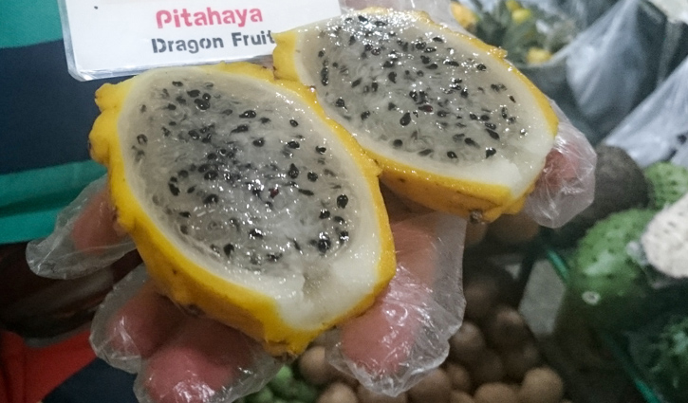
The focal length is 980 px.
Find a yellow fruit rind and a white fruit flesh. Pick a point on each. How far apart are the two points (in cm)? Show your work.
Yellow fruit rind: pixel (195, 276), depth: about 28.3 cm
White fruit flesh: pixel (256, 194), depth: about 30.9 cm
Gap in the image plane: about 2.8 cm
Depth gap = 30.9 - 28.3 = 2.6 cm
Total distance = sqrt(gap in the image plane^2 + depth gap^2) = sqrt(2.8^2 + 2.6^2) = 3.8 cm
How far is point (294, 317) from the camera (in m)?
0.285
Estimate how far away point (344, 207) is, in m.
0.311
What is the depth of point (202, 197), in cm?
30.7
